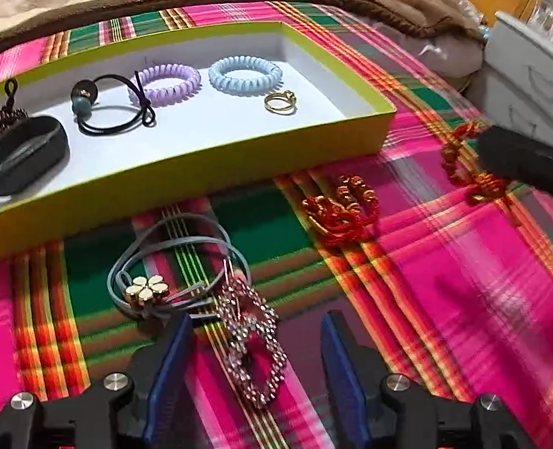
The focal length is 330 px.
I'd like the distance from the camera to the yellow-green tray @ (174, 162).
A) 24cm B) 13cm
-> B
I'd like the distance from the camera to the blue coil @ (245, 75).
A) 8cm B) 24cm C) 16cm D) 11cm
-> B
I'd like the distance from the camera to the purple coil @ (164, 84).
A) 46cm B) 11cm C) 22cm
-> C
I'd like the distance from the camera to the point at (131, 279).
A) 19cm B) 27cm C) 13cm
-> C
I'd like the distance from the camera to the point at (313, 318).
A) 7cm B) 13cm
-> B
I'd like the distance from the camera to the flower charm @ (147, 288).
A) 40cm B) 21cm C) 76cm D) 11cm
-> D
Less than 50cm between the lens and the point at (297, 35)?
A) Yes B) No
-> A
